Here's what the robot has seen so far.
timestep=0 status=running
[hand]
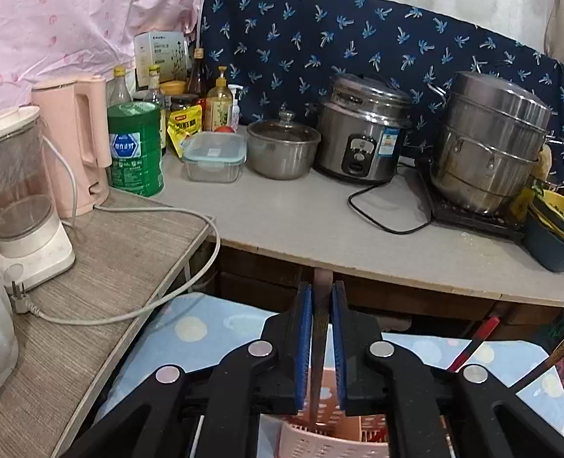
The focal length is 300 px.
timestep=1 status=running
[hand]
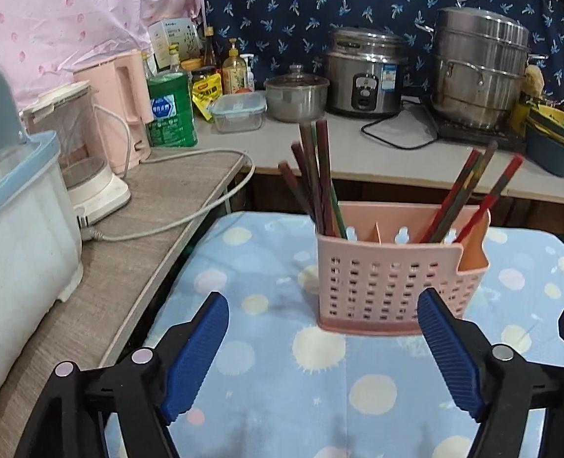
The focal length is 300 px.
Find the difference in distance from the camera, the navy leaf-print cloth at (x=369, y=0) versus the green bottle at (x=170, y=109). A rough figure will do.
16 cm
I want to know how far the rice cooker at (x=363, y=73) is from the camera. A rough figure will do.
71 cm
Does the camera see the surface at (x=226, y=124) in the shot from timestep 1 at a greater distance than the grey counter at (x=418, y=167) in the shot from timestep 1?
yes
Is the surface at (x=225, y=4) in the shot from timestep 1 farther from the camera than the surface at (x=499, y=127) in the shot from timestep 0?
yes
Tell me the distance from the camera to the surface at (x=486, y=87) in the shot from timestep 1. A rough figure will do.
55 cm
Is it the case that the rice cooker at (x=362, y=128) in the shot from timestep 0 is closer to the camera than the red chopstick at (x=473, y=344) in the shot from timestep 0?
no
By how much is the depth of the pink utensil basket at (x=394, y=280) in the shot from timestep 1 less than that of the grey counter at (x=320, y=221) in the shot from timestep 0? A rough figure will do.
33 cm
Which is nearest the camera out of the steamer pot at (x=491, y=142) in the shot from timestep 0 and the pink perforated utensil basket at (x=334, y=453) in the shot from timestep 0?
the pink perforated utensil basket
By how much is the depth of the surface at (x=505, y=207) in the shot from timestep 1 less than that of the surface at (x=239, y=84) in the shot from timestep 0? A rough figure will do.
36 cm
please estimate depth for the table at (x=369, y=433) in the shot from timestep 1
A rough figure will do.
24 cm
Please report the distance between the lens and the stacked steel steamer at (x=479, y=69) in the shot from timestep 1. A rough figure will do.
53 cm
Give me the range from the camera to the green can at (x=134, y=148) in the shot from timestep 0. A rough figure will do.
52 cm
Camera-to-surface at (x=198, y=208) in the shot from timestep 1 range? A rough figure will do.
46 cm
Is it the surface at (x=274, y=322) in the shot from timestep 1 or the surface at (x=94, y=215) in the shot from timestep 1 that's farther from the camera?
the surface at (x=94, y=215) in the shot from timestep 1
